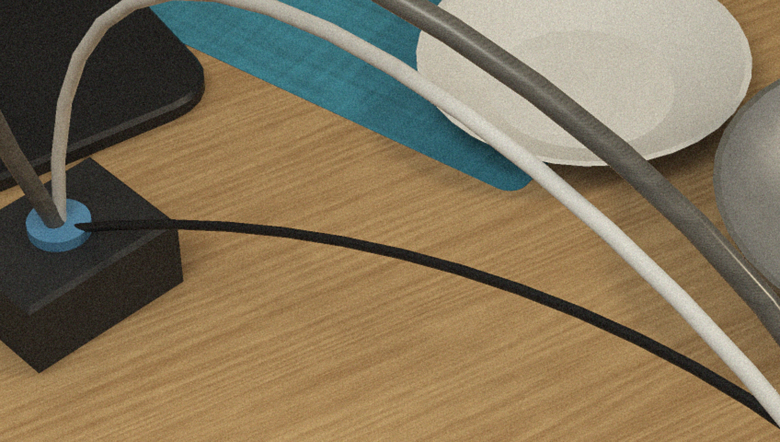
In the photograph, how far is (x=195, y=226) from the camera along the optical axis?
2.815 ft

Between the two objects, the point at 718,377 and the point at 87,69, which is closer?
the point at 718,377

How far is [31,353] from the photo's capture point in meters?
0.884

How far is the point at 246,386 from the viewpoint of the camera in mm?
885

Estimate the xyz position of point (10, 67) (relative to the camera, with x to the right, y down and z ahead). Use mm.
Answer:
(-170, -69, 1016)

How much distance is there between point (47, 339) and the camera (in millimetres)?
882

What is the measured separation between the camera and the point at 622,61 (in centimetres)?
102.2

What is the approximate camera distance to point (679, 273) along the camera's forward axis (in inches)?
36.53

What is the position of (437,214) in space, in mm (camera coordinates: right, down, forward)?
(20, -3, 956)

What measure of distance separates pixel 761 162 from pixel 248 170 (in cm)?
21.9

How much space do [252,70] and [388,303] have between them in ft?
0.532

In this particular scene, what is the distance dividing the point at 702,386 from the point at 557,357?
0.189 ft

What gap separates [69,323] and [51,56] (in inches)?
7.04

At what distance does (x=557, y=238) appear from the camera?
94.4 cm

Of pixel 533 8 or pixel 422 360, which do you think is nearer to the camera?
pixel 422 360

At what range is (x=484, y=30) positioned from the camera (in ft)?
3.374

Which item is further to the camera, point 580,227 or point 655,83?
point 655,83

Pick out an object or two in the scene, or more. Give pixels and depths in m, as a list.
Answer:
- plate (604, 66): 1.019 m
